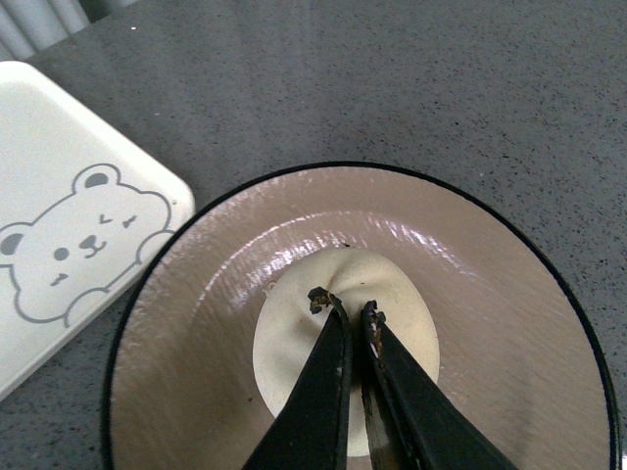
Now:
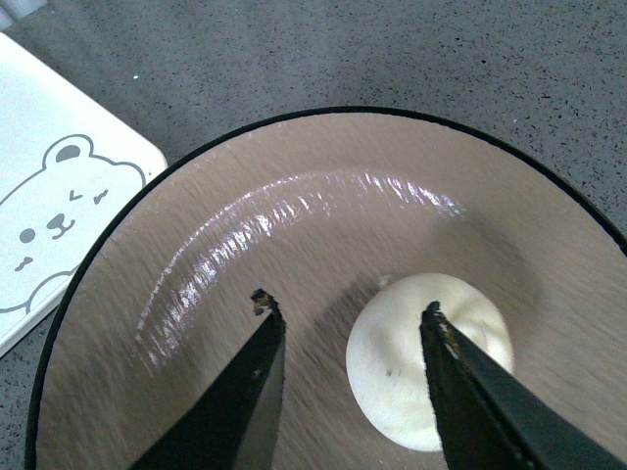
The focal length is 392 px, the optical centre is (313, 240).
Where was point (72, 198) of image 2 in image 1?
[102, 221]
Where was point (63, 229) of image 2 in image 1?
[95, 249]
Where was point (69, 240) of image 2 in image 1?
[102, 259]
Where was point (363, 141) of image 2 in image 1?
[367, 190]
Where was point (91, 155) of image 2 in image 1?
[119, 183]
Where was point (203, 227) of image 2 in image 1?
[236, 254]
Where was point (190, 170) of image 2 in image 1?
[227, 207]
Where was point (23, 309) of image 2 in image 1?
[61, 321]
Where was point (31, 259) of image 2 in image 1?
[66, 276]
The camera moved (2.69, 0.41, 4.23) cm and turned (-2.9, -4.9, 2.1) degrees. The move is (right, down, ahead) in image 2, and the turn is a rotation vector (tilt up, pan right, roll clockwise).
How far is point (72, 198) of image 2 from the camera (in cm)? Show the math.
Match in image 1: (102, 221)
Lens distortion: small
Corrected for the turn = (102, 221) rotated by (2.9, 4.9, -2.1) degrees = (142, 209)
Parallax in x = 142 - 72 = 70 px
Pixels from centre = 142 - 313 = -171 px
Depth = (focal length * move right - pixels from centre * move ahead) / parallax = (392 * 2.69 - (-171) * 4.23) / 70 = (1054.48 - (-723.33)) / 70 = 1777.81 / 70 = 25.4 cm
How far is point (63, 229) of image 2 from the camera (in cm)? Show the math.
Match in image 1: (95, 249)
Lens distortion: small
Corrected for the turn = (95, 249) rotated by (2.9, 4.9, -2.1) degrees = (137, 236)
Parallax in x = 137 - 63 = 74 px
Pixels from centre = 137 - 313 = -176 px
Depth = (focal length * move right - pixels from centre * move ahead) / parallax = (392 * 2.69 - (-176) * 4.23) / 74 = (1054.48 - (-744.48)) / 74 = 1798.96 / 74 = 24.3 cm
